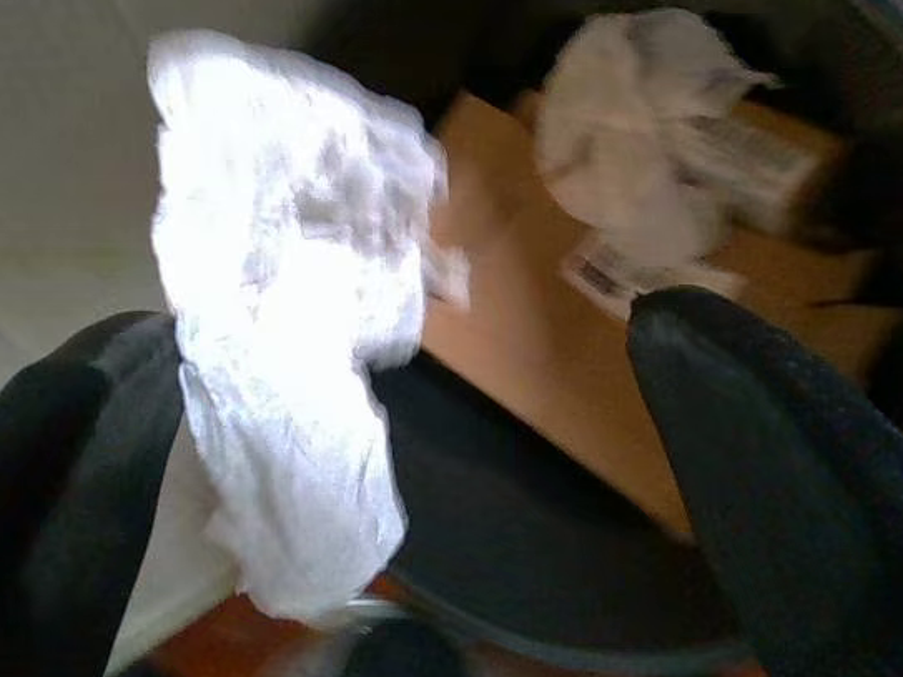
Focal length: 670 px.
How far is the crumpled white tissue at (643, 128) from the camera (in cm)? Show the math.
Actual size ≈ 10.0 cm
Opposite edges: (608, 239), (682, 10)
Size in pixels = √((682 − 608)² + (239 − 10)²) = 241 px
Depth = focal length × actual size / size in pixels = 670 × 10.0 / 241 = 27.8 cm
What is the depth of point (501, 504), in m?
0.352
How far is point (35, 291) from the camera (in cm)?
26.2
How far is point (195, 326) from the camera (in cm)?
10.2
